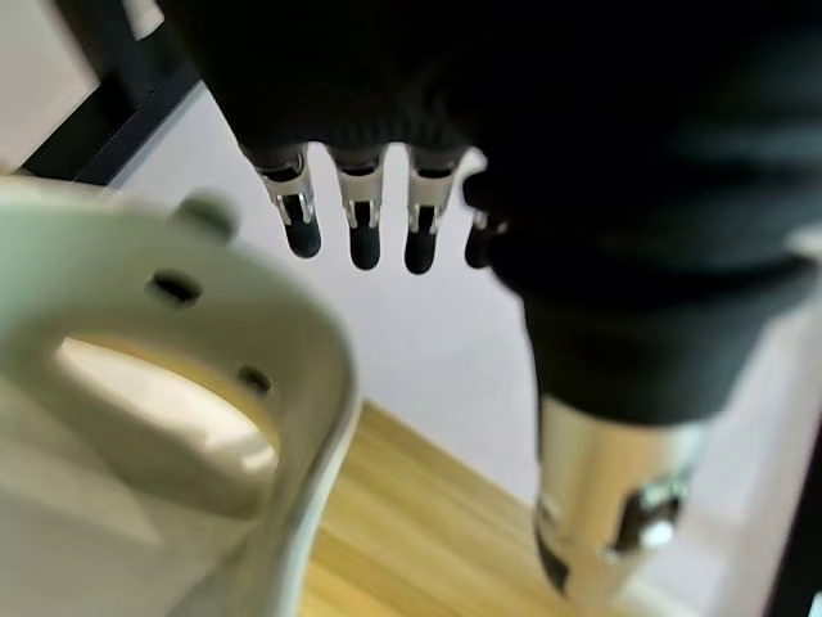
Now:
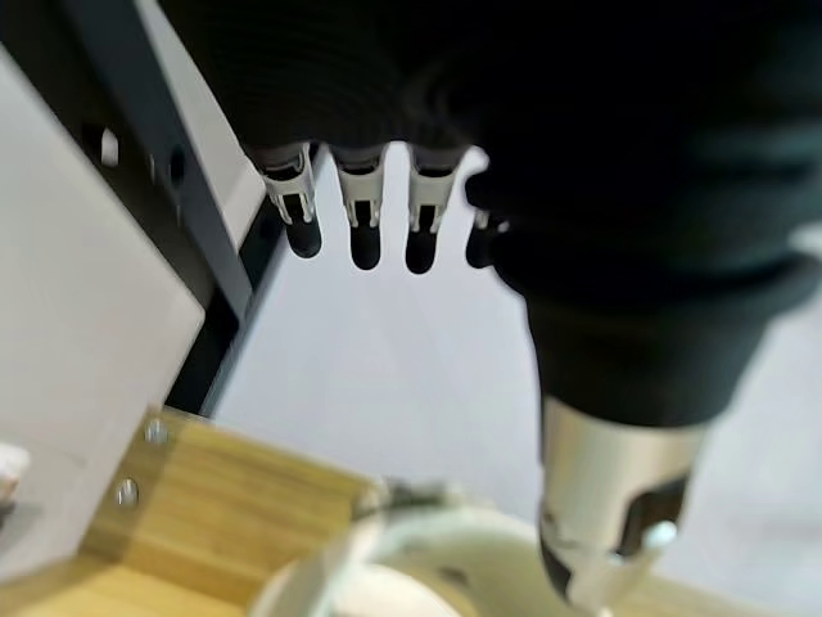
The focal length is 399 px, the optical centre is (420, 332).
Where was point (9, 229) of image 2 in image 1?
out of view
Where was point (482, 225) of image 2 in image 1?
on the gripper
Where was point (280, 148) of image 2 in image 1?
on the gripper
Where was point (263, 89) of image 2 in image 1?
on the gripper
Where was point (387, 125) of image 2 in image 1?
on the gripper
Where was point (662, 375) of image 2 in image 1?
on the gripper
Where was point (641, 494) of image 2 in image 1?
on the gripper
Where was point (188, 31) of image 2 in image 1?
on the gripper
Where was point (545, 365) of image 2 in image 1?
on the gripper
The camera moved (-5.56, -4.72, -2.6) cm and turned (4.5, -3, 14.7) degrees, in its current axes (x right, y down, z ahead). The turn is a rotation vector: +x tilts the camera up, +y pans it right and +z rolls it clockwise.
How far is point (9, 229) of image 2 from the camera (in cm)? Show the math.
In image 1: out of view, so can't triangulate
Estimated depth ≈ 10.6 cm
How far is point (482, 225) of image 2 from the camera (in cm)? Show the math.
In image 1: it moves with the camera, so can't triangulate
Estimated depth ≈ 10.3 cm
